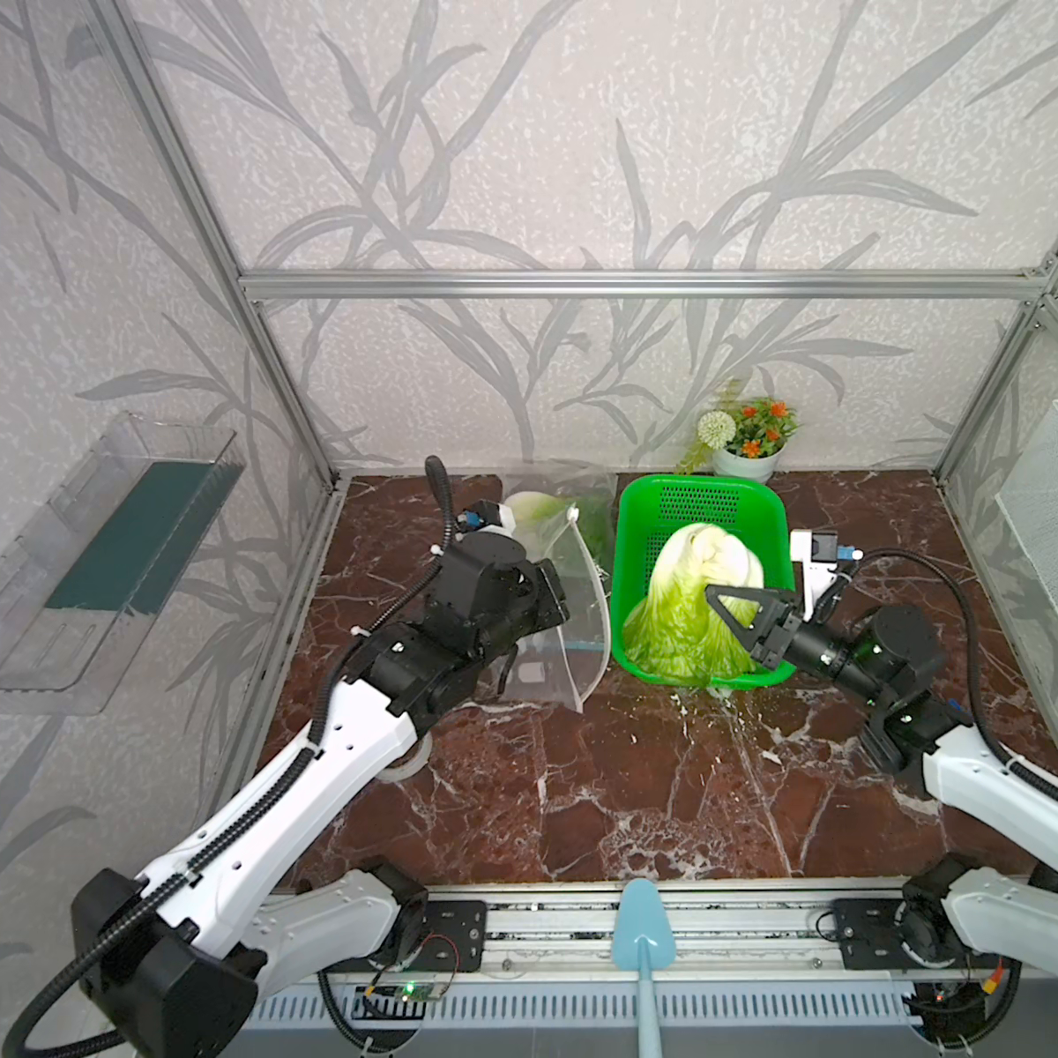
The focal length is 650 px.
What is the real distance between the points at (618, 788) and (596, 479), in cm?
50.1
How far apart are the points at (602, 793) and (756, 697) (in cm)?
26.1
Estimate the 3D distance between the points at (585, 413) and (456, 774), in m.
0.637
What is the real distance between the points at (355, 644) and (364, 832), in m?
0.426
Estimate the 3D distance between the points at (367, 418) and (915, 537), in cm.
100.1
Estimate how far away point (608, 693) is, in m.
0.955
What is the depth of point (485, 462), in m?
1.263
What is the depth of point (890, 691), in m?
0.599
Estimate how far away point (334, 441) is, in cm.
121.1
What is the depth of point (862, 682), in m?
0.637
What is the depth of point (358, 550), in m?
1.119
